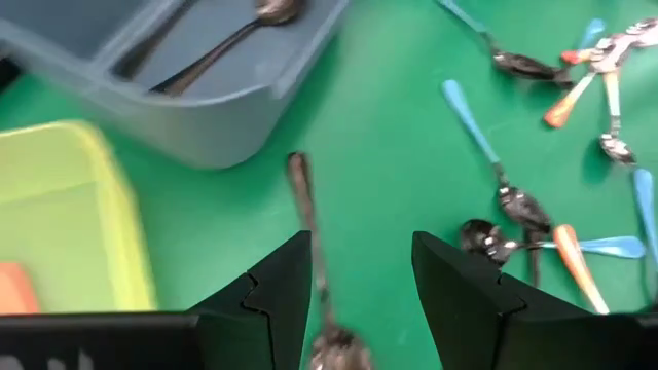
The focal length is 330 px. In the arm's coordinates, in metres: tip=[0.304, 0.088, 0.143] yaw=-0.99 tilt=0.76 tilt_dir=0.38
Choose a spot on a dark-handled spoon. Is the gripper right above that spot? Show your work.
Dark-handled spoon: pixel (305, 206)
Where the gripper would land: (310, 289)
Gap right in the picture: about -0.006 m
Gap up in the picture: about 0.062 m
Picture right, in the arm's axes = (cos(yaw), sin(yaw)) = (cos(-0.99), sin(-0.99)) = (0.549, -0.836)
Picture up, in the arm's axes = (-sin(yaw), cos(yaw)) = (0.836, 0.549)
Move = gap right * picture right + gap up * picture up = -0.006 * (0.549, -0.836) + 0.062 * (0.836, 0.549) = (0.049, 0.039) m
New position = tip + move = (0.304, 0.088) + (0.049, 0.039) = (0.353, 0.127) m
Length of the move = sqrt(0.049^2 + 0.039^2) = 0.063 m
Lined up (within 0.02 m)? 0.063 >= 0.02, so no
